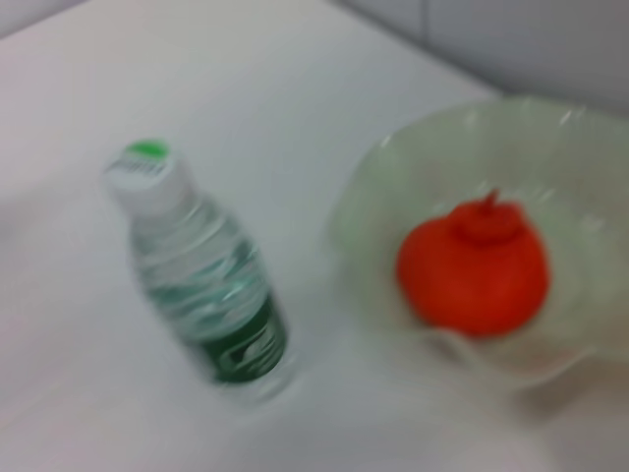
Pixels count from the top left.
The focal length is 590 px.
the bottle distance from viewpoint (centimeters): 27.6
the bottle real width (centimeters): 5.7
